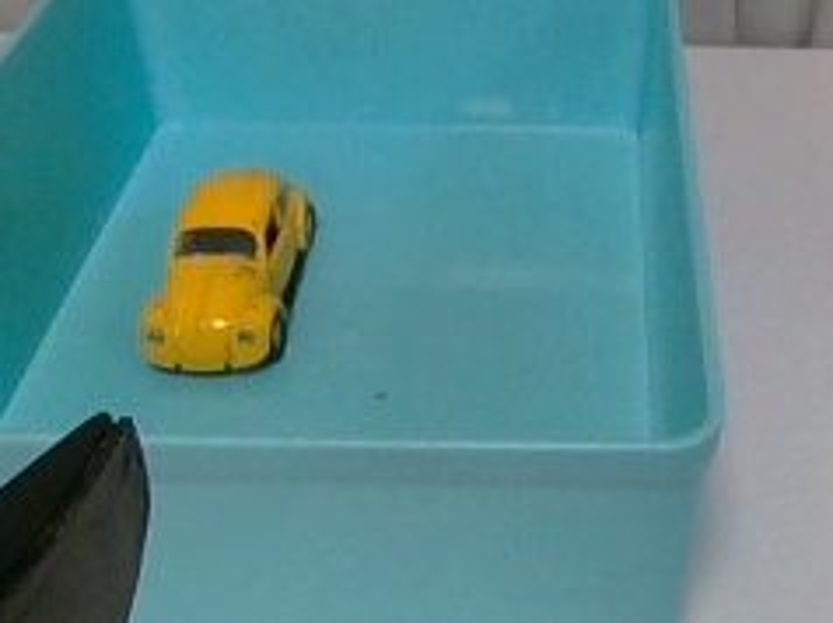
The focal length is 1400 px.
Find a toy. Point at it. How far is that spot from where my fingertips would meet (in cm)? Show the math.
Where the fingertips would meet: pixel (681, 426), depth ≈ 10.2 cm
Toy: pixel (229, 271), depth ≈ 47.3 cm
Forward = object depth - fingertip depth = 47.3 - 10.2 = 37.1 cm
Right of the fingertips ≈ -12.0 cm
Down from the fingertips ≈ 2.6 cm
Straight-line distance = √(forward² + right² + down²) = √(37.1² + (-12.0)² + 2.6²) = 39.1 cm
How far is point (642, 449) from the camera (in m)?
0.30
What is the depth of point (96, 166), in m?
0.55
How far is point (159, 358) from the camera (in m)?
0.47
